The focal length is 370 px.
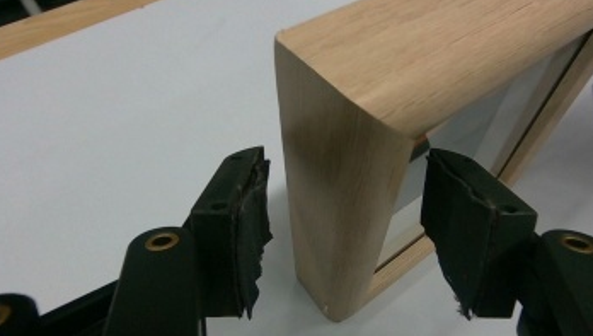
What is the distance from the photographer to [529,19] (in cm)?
7.1

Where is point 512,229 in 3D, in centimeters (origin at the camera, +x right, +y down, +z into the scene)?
(3.9, 1.1, 6.4)

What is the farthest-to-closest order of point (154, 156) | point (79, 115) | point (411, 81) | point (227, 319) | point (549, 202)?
point (79, 115), point (154, 156), point (549, 202), point (227, 319), point (411, 81)

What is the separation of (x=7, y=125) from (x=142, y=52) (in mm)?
99

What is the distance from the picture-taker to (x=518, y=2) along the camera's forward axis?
7.4 cm

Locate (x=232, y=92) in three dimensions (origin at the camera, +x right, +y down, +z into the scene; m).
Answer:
(-0.042, -0.050, 0.249)

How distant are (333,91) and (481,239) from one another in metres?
0.039

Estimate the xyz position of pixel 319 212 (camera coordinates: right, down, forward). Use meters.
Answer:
(0.006, 0.011, 0.091)

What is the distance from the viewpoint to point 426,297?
6.29 inches

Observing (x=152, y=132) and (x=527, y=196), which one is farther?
(x=152, y=132)

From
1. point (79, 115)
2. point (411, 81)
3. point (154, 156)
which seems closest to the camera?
point (411, 81)

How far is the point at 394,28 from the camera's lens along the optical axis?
0.069m

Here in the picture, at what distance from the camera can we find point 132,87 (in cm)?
25.6

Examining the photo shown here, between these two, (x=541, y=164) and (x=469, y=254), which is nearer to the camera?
(x=469, y=254)

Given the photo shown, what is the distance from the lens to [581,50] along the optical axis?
0.364 ft

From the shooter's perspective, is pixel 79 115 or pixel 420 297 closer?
pixel 420 297

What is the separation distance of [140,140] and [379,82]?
0.196 metres

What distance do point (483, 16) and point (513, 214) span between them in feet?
0.128

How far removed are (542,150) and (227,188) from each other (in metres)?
0.202

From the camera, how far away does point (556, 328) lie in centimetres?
5.9

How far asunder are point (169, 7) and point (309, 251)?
0.930ft

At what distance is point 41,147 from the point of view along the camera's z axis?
22.5cm

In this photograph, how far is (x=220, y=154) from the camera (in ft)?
0.706
